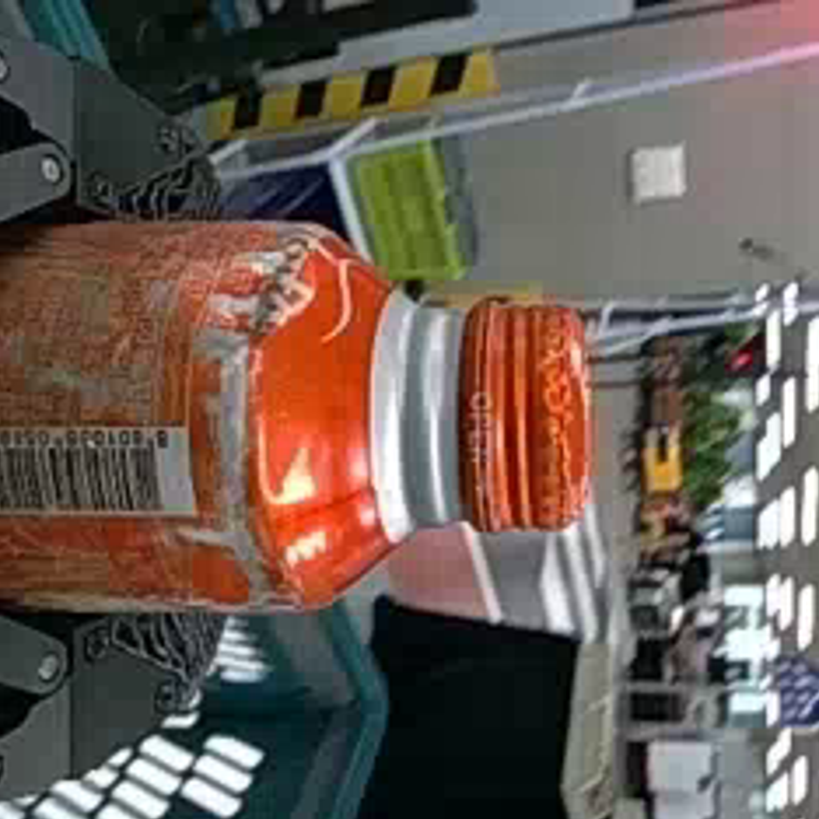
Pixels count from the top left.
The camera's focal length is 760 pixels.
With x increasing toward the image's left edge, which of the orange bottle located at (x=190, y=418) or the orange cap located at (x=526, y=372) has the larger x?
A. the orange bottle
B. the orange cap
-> A. the orange bottle
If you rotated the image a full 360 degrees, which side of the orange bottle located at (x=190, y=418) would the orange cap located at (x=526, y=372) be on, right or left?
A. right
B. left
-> A. right
